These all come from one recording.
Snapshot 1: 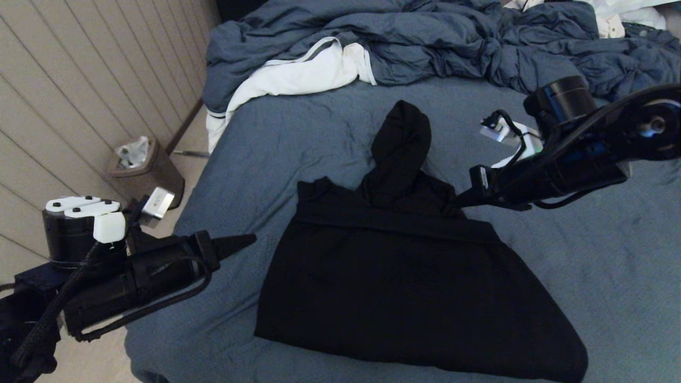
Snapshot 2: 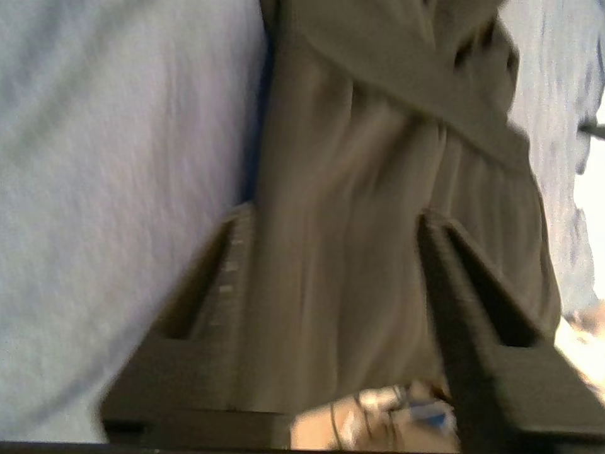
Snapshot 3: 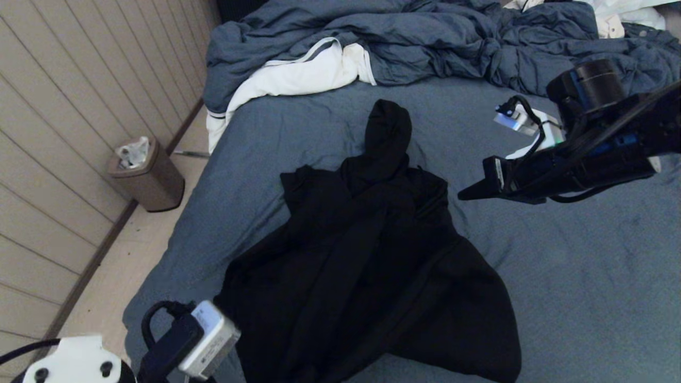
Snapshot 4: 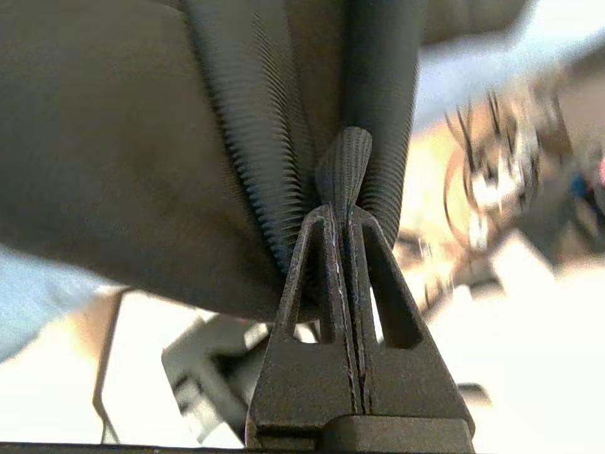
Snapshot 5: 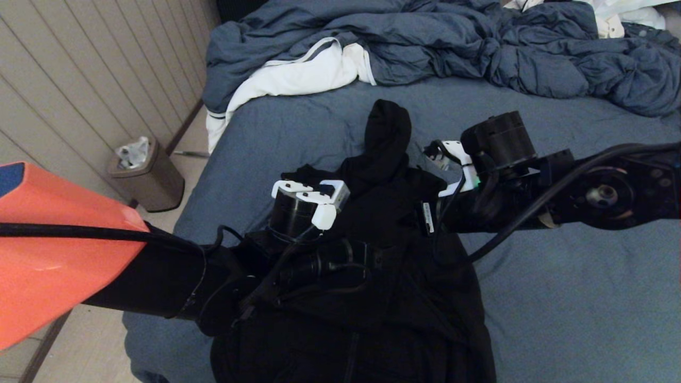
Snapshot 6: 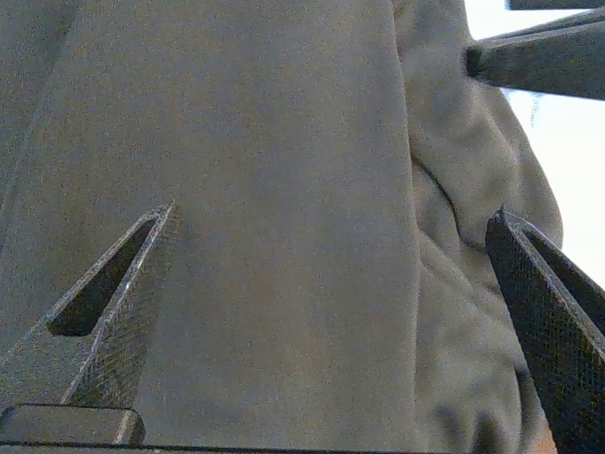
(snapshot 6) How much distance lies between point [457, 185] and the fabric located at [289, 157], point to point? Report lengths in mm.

approx. 106 mm

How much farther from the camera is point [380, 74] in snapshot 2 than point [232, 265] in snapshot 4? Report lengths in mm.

134 mm

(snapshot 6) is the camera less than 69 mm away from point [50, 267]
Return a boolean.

false

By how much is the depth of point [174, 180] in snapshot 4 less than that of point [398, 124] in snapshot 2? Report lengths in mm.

143 mm

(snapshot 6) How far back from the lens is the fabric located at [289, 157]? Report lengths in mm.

approx. 178 mm

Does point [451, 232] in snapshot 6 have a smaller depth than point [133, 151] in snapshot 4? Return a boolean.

false

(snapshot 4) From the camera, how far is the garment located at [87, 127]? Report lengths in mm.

approx. 174 mm

